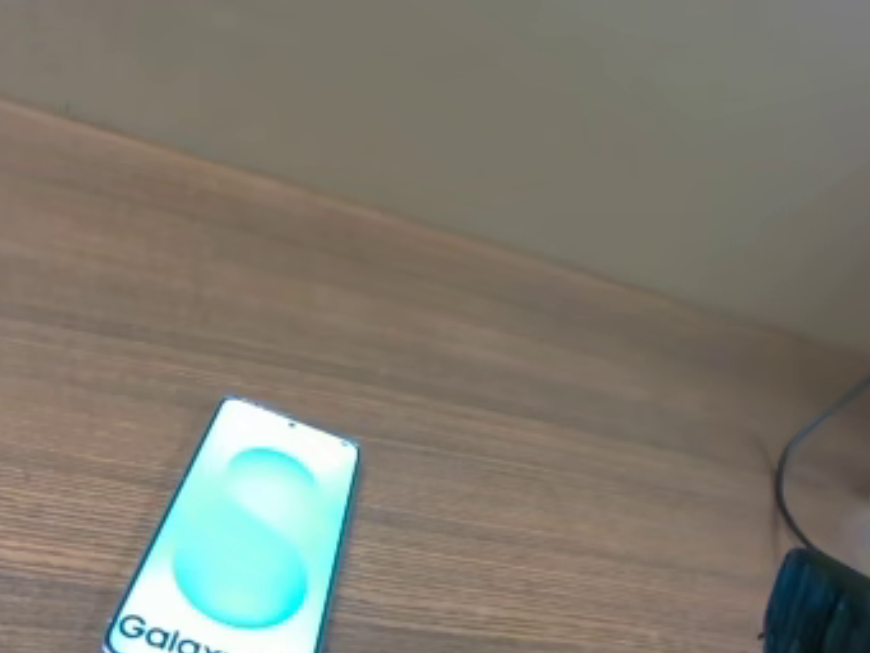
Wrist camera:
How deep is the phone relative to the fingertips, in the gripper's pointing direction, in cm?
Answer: 13.4 centimeters
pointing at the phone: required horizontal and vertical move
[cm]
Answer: 5.5 centimeters to the left and 15.2 centimeters down
